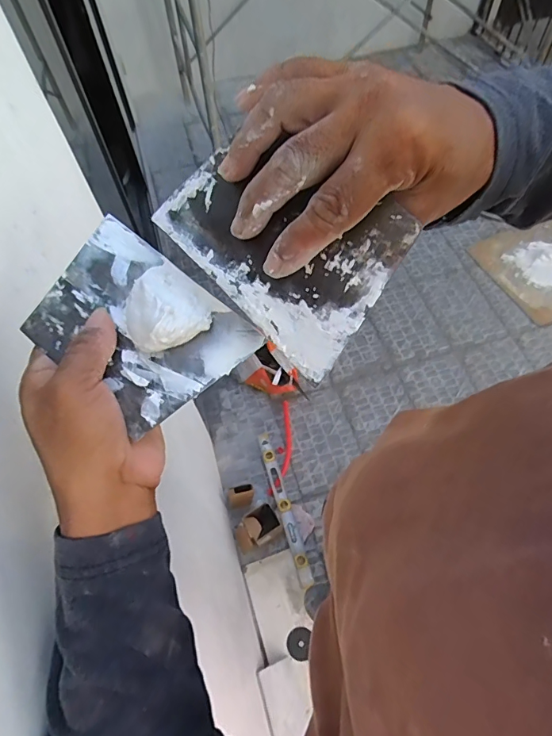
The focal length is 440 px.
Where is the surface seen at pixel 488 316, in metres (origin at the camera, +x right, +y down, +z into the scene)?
(1.208, -0.290, 2.518)

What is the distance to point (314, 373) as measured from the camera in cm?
23.0

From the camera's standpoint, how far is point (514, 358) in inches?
96.05

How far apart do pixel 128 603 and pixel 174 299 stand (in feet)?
0.565

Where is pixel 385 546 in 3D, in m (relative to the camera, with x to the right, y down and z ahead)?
(0.077, 0.124, 0.310)

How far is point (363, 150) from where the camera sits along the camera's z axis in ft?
0.646

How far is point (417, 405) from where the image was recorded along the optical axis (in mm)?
2200

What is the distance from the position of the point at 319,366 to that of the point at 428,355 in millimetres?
2298

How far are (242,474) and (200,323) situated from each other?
6.038 feet

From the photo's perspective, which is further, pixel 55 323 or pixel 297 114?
pixel 55 323

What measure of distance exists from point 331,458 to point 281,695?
3.095 ft

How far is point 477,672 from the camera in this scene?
0.183 metres

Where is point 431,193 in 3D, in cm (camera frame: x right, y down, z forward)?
(7.5, -8.4, 21.4)

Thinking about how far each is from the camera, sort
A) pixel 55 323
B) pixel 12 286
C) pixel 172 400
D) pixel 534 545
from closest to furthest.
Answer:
pixel 534 545 → pixel 172 400 → pixel 55 323 → pixel 12 286

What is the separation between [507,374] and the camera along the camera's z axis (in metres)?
2.300

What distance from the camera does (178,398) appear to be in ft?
0.863

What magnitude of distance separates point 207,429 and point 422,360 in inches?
46.97

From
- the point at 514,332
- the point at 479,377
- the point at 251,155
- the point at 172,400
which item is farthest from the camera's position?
the point at 514,332

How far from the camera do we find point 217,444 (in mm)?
2094

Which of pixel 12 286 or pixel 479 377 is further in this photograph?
pixel 479 377

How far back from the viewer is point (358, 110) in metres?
0.198

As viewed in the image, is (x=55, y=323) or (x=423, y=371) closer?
(x=55, y=323)
